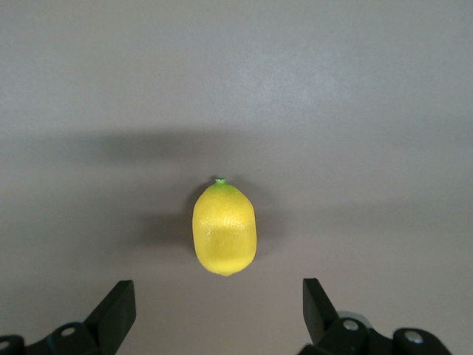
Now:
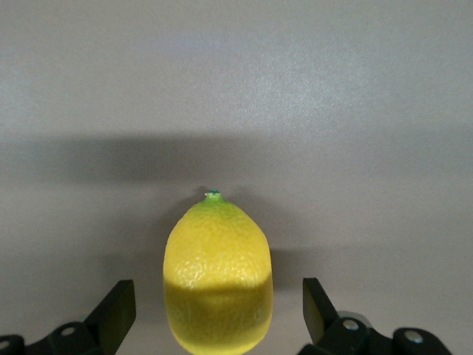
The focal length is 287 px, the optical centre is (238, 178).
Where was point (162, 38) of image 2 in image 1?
[187, 85]
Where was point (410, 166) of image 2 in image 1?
[344, 160]
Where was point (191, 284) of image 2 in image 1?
[210, 229]
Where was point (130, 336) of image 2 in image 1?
[168, 272]
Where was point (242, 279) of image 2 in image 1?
[238, 226]
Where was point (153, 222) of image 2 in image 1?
[182, 199]
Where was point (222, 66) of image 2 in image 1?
[224, 101]
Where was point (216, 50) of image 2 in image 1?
[220, 92]
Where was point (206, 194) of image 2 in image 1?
[216, 180]
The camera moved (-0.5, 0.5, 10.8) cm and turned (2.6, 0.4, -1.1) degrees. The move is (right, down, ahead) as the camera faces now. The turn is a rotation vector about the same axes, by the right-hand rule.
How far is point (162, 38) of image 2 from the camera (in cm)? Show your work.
Match in image 1: (187, 85)
Lens distortion: small
Without the rotation = (187, 85) rotated by (-2.6, -0.4, 1.1) degrees = (187, 98)
Shift in y = 98 − 38 = 60 px
Pixels from centre = 98 − 178 = -80 px
Depth = (focal length × move down − pixels from centre × move ahead) ÷ shift = (287 × 0.5 − (-80) × 10.8) ÷ 60 = (143.5 − (-864)) ÷ 60 = 1007.5 ÷ 60 = 16.8 cm
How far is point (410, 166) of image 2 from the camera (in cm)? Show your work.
Match in image 1: (344, 160)
Lens distortion: small
Without the rotation = (344, 160) rotated by (-2.6, -0.4, 1.1) degrees = (342, 175)
Shift in x = 342 − 410 = -68 px
Pixels from centre = 342 − 238 = 104 px
Depth = (focal length × move right − pixels from centre × move ahead) ÷ shift = (287 × (-0.5) − 104 × 10.8) ÷ (-68) = (-143.5 − 1123.2) ÷ (-68) = -1266.7 ÷ (-68) = 18.6 cm
